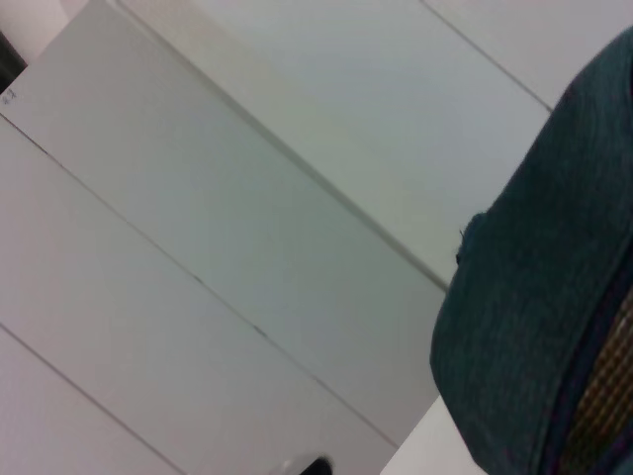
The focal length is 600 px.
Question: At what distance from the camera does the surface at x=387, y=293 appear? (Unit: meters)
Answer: 1.37

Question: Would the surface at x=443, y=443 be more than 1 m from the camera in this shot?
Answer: No

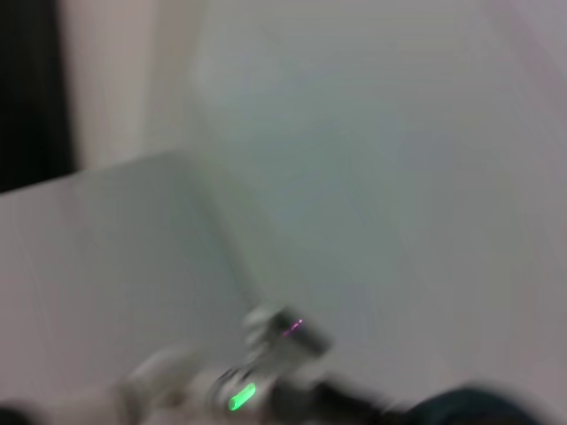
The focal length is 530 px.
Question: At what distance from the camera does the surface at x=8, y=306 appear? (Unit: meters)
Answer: 1.41

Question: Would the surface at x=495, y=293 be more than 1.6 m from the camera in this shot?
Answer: No

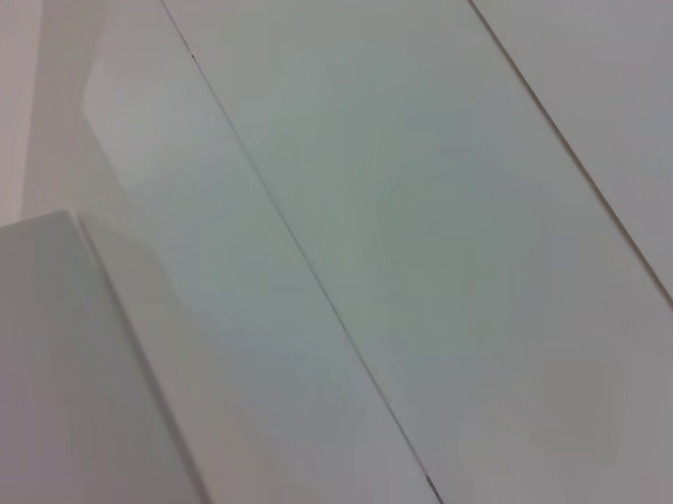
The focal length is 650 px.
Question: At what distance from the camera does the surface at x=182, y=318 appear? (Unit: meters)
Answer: 1.12

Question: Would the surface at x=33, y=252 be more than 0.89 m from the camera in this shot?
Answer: Yes

